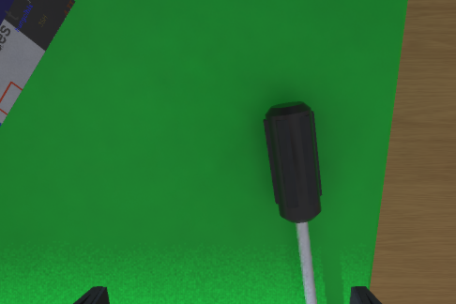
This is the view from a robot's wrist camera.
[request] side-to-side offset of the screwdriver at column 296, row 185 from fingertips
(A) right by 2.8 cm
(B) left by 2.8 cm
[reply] (A)
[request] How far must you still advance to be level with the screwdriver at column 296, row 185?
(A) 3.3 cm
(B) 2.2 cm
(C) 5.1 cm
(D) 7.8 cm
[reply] (C)
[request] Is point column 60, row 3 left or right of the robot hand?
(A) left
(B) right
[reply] (A)
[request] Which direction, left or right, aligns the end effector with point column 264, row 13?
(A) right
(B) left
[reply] (A)
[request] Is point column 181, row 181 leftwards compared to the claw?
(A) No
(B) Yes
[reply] (B)
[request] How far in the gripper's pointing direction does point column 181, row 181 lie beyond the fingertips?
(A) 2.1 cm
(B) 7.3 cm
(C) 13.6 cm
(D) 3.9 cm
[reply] (B)
